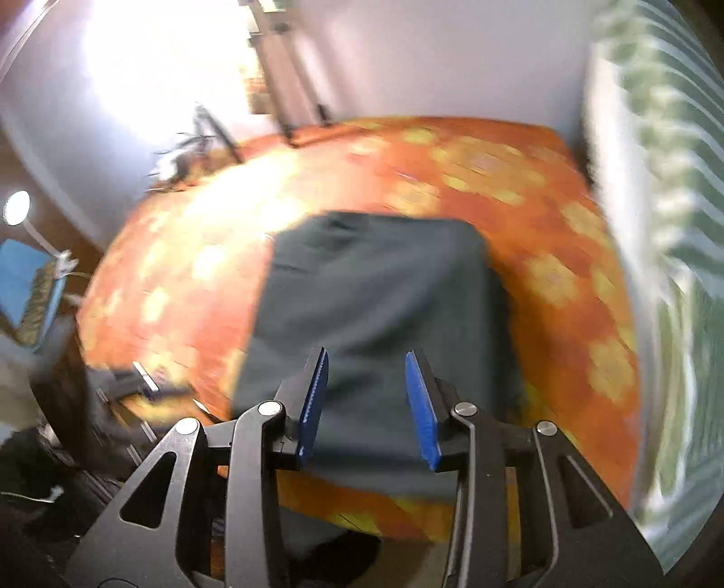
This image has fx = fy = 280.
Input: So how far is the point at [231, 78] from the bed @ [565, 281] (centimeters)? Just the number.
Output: 71.0
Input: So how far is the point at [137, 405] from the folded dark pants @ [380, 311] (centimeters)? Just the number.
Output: 35.5
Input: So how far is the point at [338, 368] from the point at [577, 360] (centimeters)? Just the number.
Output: 22.3
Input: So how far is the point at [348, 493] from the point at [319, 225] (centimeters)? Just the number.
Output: 28.2
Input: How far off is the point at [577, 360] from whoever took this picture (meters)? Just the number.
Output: 0.201
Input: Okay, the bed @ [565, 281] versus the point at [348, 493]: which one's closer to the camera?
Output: point at [348, 493]
